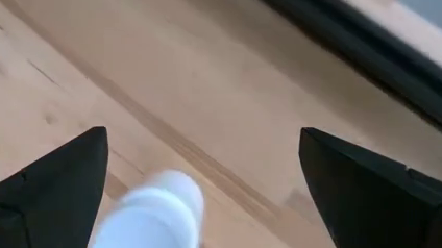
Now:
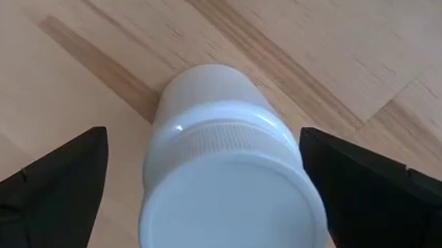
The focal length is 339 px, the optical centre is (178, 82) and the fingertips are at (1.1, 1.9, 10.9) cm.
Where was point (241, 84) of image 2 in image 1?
[177, 182]
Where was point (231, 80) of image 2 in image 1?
[172, 179]
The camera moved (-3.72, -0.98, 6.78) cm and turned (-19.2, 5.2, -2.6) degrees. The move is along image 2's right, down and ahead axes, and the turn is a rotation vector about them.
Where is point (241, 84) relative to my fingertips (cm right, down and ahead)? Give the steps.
In image 1: (177, 182)
Lens distortion: small
With the camera's turn undone = (177, 182) rotated by (19.2, -5.2, 2.6) degrees = (145, 65)
Disparity in x = 145 - 241 = -96 px
Pixels from centre = 145 - 178 = -33 px
Depth = (focal length * move right - pixels from centre * move ahead) / disparity = (339 * (-3.72) - (-33) * 6.78) / (-96) = (-1261.08 - (-223.74)) / (-96) = -1037.34 / (-96) = 10.8 cm
Right of the camera = (x - centre x) * depth / focal length = (241 - 178) * 10.8 / 339 = 2.0 cm
Down from the camera = (y - centre y) * depth / focal length = (84 - 82) * 10.8 / 339 = 0.1 cm
Offset = (right, down, depth) - fingertips = (2.0, 0.1, 10.8) - (1.1, 1.9, 10.9) = (0.9, -1.8, -0.1) cm
Is that point where the fingertips would close? maybe
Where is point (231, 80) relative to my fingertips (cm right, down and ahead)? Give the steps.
In image 1: (172, 179)
Lens distortion: small
With the camera's turn undone = (172, 179) rotated by (19.2, -5.2, 2.6) degrees = (140, 62)
Disparity in x = 140 - 231 = -91 px
Pixels from centre = 140 - 178 = -38 px
Depth = (focal length * move right - pixels from centre * move ahead) / disparity = (339 * (-3.72) - (-38) * 6.78) / (-91) = (-1261.08 - (-257.64)) / (-91) = -1003.44 / (-91) = 11.0 cm
Right of the camera = (x - centre x) * depth / focal length = (231 - 178) * 11.0 / 339 = 1.7 cm
Down from the camera = (y - centre y) * depth / focal length = (80 - 82) * 11.0 / 339 = -0.1 cm
Offset = (right, down, depth) - fingertips = (1.7, -0.1, 11.0) - (1.1, 1.9, 10.9) = (0.6, -2.0, 0.1) cm
Is that point where the fingertips would close? maybe
